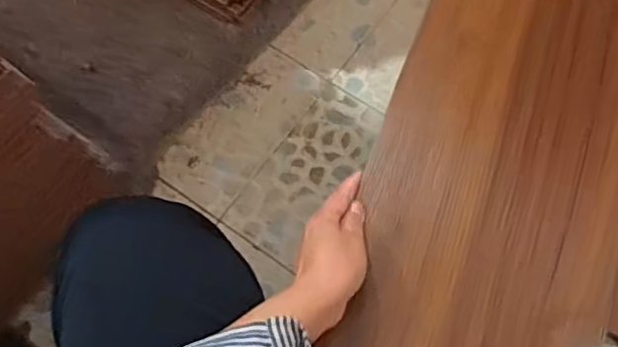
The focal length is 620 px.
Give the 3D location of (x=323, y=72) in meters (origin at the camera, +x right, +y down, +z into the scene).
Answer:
(0.029, -0.176, 1.083)

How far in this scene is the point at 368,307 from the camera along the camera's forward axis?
21.14 inches

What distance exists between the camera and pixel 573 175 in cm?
58.1

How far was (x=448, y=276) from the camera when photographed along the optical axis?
544mm

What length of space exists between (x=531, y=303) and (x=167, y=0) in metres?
0.80

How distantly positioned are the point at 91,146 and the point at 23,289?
0.635ft

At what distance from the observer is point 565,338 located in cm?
50.7

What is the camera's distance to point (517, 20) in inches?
26.47

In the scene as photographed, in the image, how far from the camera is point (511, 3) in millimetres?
684

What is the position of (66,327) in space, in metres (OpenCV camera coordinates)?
(-0.184, 0.118, 0.485)

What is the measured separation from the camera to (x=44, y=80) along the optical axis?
990 mm

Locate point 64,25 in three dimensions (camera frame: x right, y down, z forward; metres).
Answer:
(-0.377, -0.230, 0.985)

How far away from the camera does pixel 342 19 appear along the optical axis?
1133mm

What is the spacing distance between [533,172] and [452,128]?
8.9 centimetres

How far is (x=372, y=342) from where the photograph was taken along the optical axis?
52.1 cm

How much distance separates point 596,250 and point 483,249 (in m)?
0.10

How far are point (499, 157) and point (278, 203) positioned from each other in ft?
1.50
